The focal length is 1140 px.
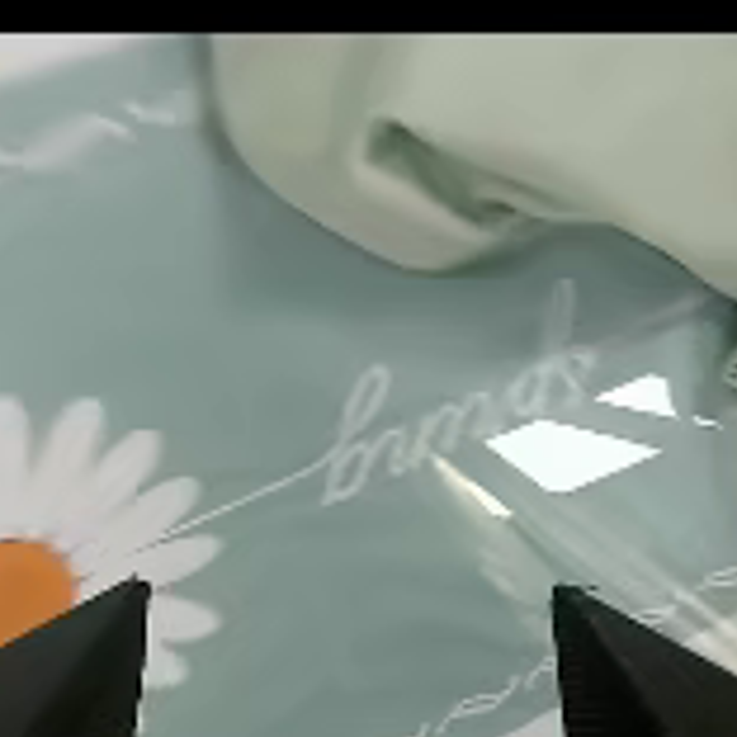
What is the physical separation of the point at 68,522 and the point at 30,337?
0.172 feet

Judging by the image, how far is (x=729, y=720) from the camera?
8.5 centimetres

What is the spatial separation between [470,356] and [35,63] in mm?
147

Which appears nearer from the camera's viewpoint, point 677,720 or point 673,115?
point 677,720

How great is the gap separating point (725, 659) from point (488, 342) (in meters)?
0.171

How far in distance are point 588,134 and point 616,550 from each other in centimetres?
14.1

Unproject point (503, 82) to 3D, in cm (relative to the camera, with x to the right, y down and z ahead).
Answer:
(3.8, -8.1, 32.7)

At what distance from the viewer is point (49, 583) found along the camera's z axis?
311mm

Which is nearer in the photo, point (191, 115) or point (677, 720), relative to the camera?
point (677, 720)

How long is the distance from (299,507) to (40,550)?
0.248 ft

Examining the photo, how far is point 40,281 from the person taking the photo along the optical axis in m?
0.292

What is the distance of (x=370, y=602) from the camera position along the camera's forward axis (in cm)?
35.4

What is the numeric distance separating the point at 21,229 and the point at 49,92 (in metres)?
0.034

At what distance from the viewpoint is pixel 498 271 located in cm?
34.2

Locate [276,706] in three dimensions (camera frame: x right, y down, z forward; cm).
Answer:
(-2.9, 10.6, 35.0)

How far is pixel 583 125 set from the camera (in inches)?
13.40

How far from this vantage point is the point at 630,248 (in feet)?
1.175

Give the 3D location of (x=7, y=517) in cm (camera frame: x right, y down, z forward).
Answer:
(-9.7, 4.0, 30.2)

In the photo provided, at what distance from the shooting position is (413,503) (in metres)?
0.351

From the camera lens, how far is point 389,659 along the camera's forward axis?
1.189 ft
